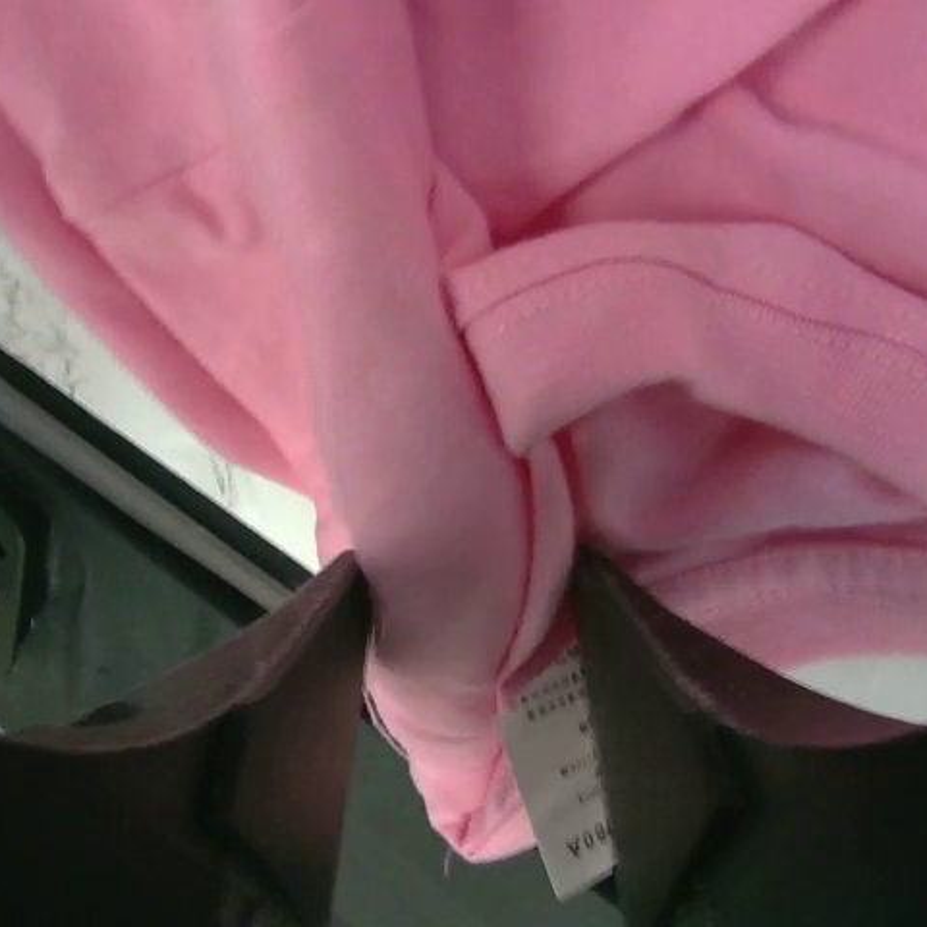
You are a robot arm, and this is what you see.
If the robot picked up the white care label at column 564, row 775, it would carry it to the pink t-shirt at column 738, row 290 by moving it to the right in the frame.
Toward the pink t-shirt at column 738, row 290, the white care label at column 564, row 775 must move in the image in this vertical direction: up.
